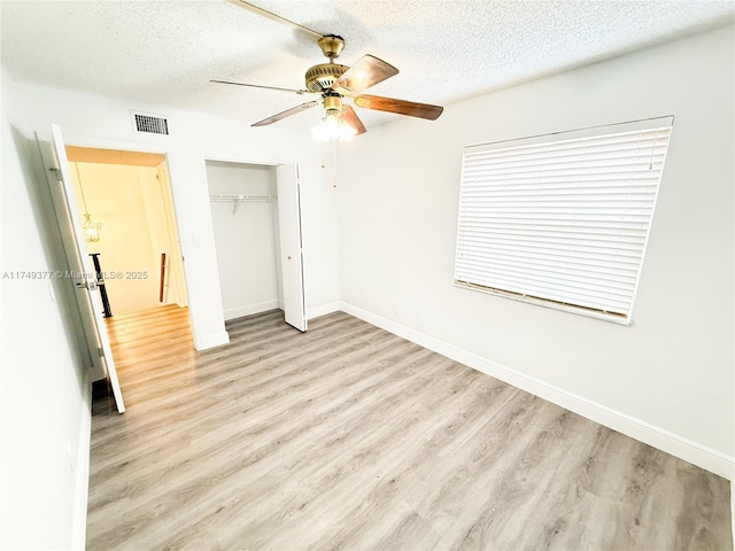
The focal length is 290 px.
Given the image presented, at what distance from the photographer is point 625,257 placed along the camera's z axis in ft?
6.39

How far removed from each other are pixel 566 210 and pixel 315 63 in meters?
2.06

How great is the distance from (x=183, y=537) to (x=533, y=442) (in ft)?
7.06

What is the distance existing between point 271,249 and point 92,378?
252cm

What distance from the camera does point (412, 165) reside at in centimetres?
313

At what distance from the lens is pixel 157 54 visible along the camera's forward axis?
71.9 inches

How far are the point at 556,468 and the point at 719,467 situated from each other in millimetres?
949

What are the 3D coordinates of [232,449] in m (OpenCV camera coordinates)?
(-0.91, 1.18, 1.98)

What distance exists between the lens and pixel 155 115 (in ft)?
8.97

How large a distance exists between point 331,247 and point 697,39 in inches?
147

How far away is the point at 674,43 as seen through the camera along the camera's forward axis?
167 cm

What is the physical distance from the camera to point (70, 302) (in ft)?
8.40

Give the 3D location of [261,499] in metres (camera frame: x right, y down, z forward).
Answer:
(-0.60, 1.26, 1.64)

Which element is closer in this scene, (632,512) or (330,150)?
(632,512)

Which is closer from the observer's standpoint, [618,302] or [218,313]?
[618,302]

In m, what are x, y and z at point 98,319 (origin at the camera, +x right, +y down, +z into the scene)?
(-1.99, 0.33, 2.16)

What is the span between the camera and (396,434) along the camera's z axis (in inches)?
82.9

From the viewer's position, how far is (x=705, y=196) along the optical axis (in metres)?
1.66

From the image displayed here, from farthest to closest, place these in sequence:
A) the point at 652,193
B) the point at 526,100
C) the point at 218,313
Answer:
1. the point at 218,313
2. the point at 526,100
3. the point at 652,193

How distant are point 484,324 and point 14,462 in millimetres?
2927

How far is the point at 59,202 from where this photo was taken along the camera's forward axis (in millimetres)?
2445

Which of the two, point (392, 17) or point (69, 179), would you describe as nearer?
point (392, 17)

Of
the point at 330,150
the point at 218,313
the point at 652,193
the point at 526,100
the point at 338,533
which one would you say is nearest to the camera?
the point at 338,533
